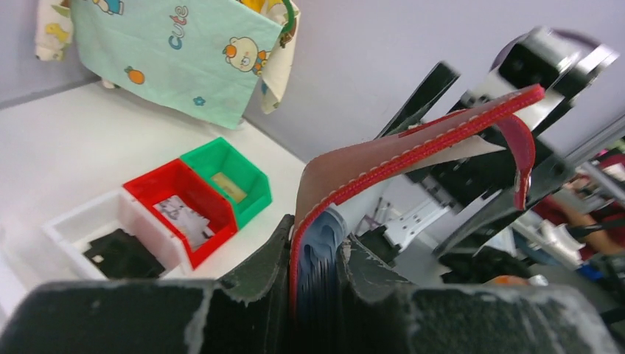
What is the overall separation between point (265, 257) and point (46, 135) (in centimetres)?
72.1

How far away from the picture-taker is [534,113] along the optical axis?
0.28 metres

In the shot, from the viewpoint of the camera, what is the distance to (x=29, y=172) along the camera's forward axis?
54.2cm

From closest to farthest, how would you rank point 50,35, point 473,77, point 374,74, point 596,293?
point 50,35, point 473,77, point 374,74, point 596,293

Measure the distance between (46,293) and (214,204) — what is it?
1.983 feet

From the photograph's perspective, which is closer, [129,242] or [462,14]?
[129,242]

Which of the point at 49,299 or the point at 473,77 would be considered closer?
the point at 49,299

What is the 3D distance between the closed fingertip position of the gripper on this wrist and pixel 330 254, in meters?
0.06

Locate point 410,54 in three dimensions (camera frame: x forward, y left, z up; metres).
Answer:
(0.741, -0.218, 0.287)

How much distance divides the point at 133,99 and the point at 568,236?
163.6 cm

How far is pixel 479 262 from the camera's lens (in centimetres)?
87.7

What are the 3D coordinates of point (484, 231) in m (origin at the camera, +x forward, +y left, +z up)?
(0.242, -0.127, -0.041)

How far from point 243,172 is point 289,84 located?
1.062 feet

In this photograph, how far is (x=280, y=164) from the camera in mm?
864

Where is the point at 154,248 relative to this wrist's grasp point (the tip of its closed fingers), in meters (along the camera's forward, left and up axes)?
(0.384, 0.273, -0.099)

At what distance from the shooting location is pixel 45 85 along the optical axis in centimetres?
66.3

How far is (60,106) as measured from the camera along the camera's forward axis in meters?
0.66

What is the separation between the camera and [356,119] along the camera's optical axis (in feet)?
2.88

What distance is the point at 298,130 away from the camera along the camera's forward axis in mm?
968

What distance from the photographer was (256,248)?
2.154 ft

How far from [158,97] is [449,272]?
87.4cm

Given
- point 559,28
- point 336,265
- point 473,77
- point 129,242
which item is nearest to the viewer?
point 336,265

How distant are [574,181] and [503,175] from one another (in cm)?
86.4

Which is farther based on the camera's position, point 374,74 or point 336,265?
point 374,74

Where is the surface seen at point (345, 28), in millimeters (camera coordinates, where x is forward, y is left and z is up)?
(764, -67, 360)

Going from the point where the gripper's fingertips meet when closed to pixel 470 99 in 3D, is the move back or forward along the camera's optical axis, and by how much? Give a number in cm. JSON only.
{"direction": "forward", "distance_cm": 12.7}

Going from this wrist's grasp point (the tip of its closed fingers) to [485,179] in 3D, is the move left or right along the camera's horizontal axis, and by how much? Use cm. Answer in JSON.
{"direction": "right", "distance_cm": 14.9}
